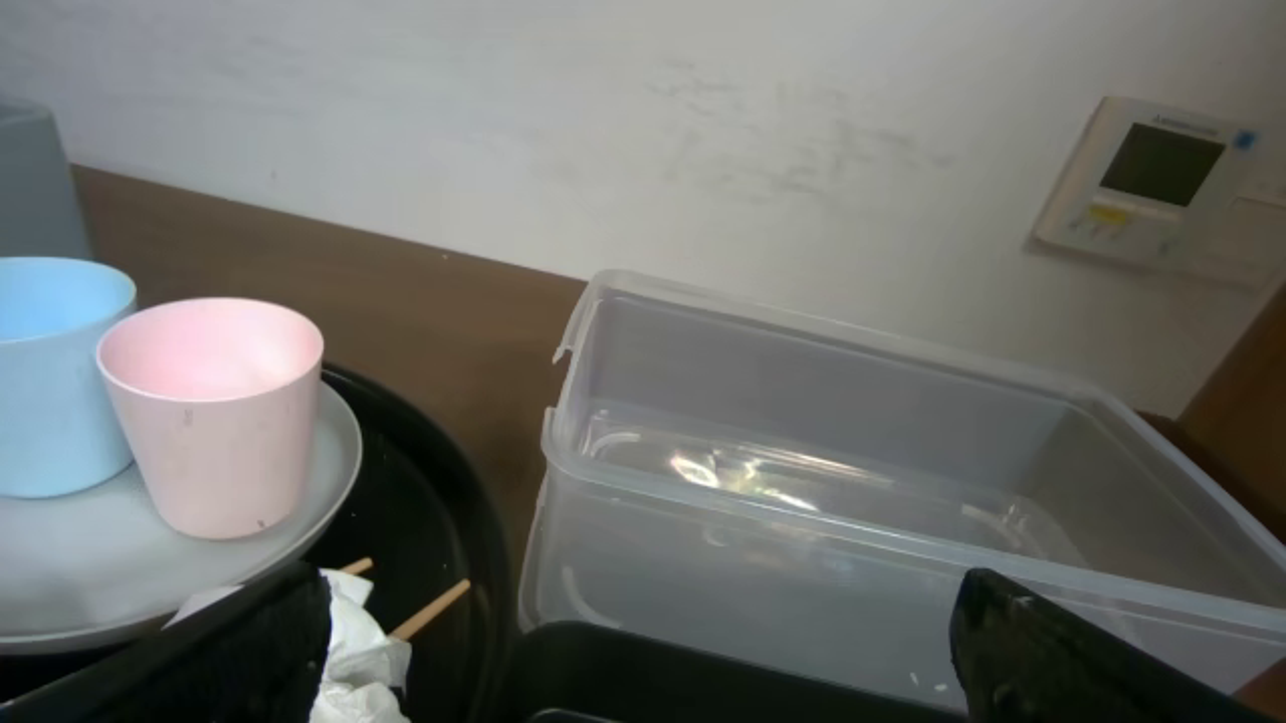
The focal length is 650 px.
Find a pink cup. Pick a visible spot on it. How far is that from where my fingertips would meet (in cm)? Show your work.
Where the fingertips would meet: at (635, 599), depth ≈ 9.5 cm
Pink cup: at (211, 402), depth ≈ 23.5 cm
Ahead = object depth − fingertip depth = 23.5 − 9.5 = 14.0 cm
Right of the fingertips ≈ -15.4 cm
Down from the fingertips ≈ -1.9 cm
Total distance = √(ahead² + right² + down²) = √(14.0² + (-15.4)² + (-1.9)²) = 20.9 cm
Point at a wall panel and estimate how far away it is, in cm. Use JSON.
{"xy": [1156, 181], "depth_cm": 54.8}
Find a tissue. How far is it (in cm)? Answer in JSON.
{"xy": [362, 643], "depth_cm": 20.9}
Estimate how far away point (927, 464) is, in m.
0.424
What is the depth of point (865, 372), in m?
0.395
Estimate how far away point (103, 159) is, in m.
0.610
